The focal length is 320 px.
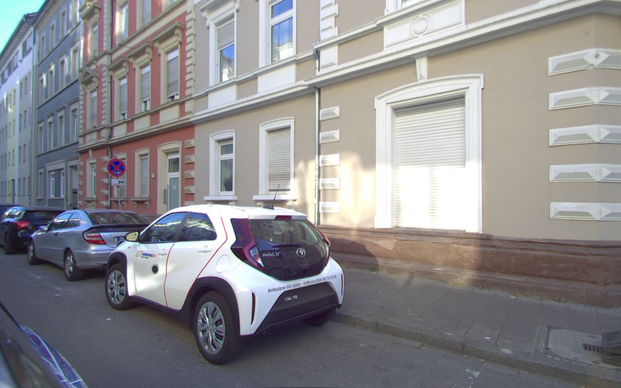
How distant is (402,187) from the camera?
6.66 meters

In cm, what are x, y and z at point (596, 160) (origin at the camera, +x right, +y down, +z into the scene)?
(410, -45, 456)

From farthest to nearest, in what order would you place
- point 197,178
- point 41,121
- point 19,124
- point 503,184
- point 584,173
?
point 19,124, point 41,121, point 197,178, point 503,184, point 584,173

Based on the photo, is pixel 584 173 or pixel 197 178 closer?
pixel 584 173

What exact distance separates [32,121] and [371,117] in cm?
2966

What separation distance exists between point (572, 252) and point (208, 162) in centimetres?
949

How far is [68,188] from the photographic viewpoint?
64.9 feet

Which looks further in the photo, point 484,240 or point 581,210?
point 484,240

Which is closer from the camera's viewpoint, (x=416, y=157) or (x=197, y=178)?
(x=416, y=157)

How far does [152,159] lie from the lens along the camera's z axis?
519 inches

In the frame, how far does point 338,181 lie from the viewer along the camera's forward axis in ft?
23.7

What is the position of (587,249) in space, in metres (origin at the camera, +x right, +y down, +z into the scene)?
(3.95, 0.77, 4.52)

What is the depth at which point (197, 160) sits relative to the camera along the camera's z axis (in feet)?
36.6

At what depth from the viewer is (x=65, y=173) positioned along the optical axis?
20289 millimetres

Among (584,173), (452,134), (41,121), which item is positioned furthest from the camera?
(41,121)

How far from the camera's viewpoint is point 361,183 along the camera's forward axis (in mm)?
6908

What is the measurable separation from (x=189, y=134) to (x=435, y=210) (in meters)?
8.85

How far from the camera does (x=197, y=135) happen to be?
11.3 m

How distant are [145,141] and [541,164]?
540 inches

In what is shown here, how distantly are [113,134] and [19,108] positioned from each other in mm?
20917

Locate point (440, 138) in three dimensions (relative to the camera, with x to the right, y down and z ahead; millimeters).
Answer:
(2581, -1016, 6180)

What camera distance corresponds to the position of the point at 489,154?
542cm

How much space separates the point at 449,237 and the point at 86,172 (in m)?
18.6
